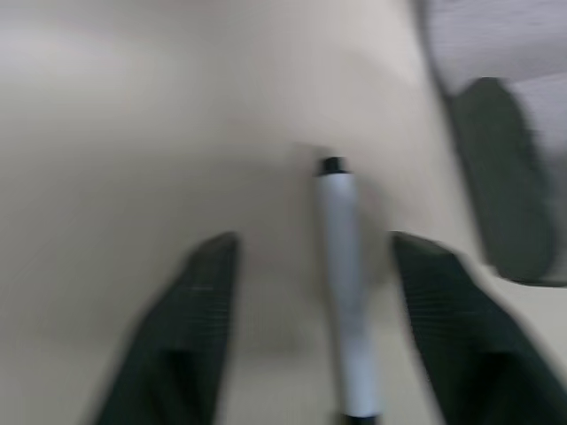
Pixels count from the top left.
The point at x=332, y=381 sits 10.5 cm from the camera.
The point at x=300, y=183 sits 11.1 cm from the camera.
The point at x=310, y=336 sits 10.6 cm from the camera.
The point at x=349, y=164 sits 11.4 cm from the camera.
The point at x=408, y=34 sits 12.1 cm from the camera.
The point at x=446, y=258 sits 8.1 cm from the camera.
